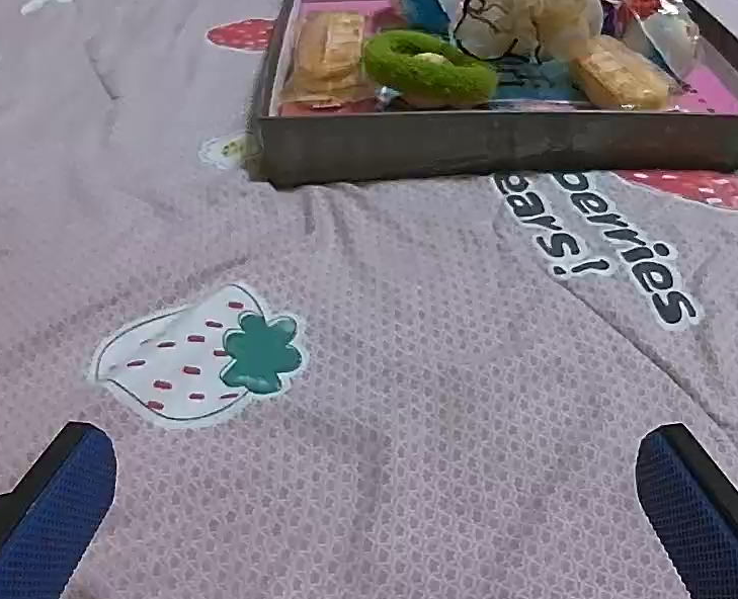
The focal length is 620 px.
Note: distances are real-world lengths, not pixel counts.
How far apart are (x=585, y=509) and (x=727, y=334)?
0.308ft

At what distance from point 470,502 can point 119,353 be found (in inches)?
5.08

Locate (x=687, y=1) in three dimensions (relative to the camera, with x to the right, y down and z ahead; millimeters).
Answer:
(249, -227, 400)

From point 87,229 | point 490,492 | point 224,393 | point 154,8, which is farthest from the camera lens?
point 154,8

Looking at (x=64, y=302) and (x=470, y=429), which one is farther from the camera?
(x=64, y=302)

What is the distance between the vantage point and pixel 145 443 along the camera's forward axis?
0.185m

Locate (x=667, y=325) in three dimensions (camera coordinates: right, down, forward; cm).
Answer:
(11.0, 1.1, 21.2)

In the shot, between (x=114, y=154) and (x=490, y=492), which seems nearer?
(x=490, y=492)

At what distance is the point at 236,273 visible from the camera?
241 millimetres

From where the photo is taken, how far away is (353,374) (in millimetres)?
207

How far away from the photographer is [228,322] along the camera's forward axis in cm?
22.2

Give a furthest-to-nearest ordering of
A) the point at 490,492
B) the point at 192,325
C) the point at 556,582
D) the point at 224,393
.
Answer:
the point at 192,325 > the point at 224,393 > the point at 490,492 > the point at 556,582

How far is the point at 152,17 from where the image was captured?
439mm

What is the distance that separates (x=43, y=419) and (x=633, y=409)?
0.638ft

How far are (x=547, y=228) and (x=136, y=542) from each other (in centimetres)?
20.3

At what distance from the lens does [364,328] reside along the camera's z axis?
0.222m

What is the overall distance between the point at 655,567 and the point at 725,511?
82 millimetres

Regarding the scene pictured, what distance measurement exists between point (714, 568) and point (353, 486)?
0.372ft

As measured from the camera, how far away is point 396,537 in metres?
0.164

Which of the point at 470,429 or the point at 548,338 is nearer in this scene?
the point at 470,429

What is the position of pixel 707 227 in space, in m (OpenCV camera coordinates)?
(0.154, -0.031, 0.255)

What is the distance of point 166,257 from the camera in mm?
248

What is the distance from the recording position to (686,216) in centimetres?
26.2
